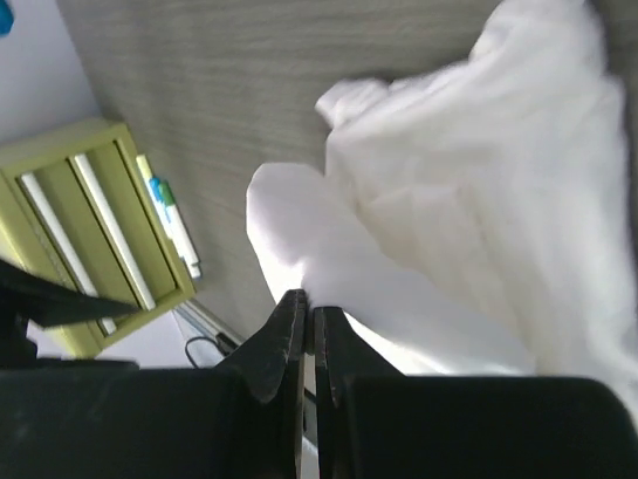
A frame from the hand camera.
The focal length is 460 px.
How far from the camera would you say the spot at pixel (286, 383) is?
7.3 cm
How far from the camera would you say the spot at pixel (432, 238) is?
24.2 cm
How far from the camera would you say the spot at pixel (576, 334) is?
20.6 cm
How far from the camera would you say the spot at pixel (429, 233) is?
24.2 cm
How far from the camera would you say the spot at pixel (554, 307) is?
20.8 cm
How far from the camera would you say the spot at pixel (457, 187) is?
22.4 cm
